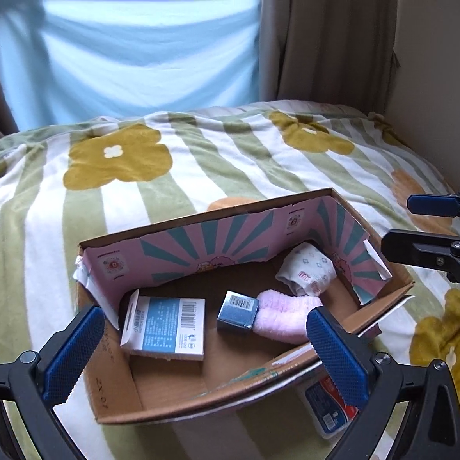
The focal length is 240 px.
Suppose the flat blue-and-red packet near (329, 406) and the blue-and-white carded pack near (167, 328) swapped spots. In the image, which side of the flat blue-and-red packet near (329, 406) would the blue-and-white carded pack near (167, 328) then be on: right or left?
Answer:
right
If the arm slides the flat blue-and-red packet near (329, 406) to the right in the image, does that move it toward or away from the blue-and-white carded pack near (167, 328)?
Answer:
away from
Cropping in from just one edge, from which edge, bottom or top, would the flat blue-and-red packet near (329, 406) survive longer than the pink fuzzy roll near (284, 318)?
Answer:
top
